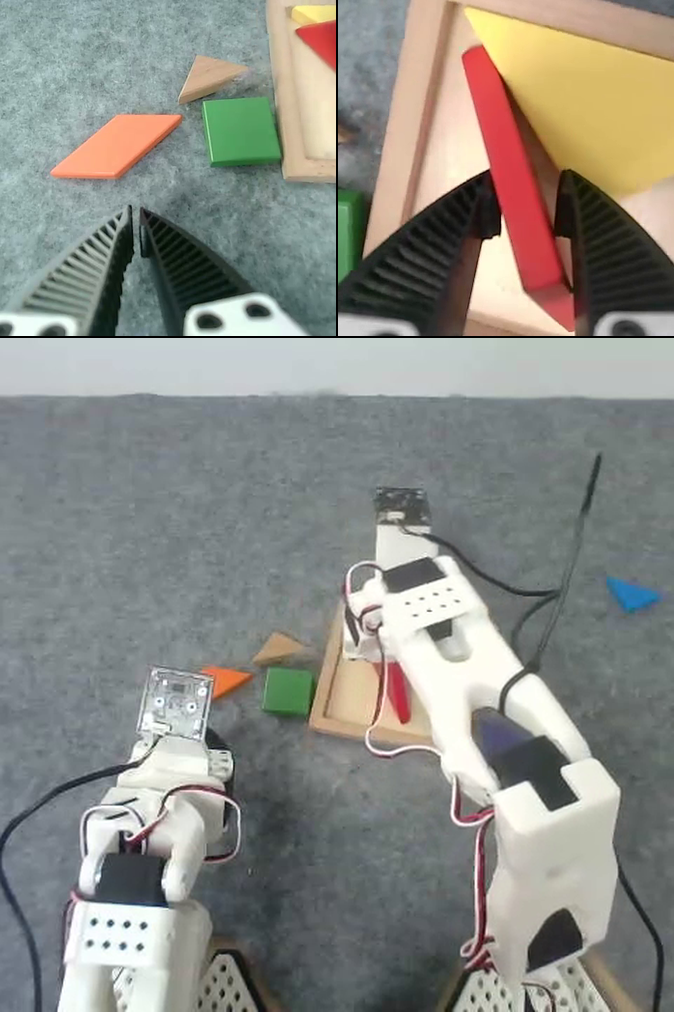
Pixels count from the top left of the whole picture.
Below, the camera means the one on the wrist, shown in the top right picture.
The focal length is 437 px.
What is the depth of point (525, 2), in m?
0.123
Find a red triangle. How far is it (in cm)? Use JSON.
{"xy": [510, 146], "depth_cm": 11.6}
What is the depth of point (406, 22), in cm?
13.5
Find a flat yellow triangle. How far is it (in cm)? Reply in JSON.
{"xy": [635, 111], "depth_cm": 12.4}
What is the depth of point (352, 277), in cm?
8.6
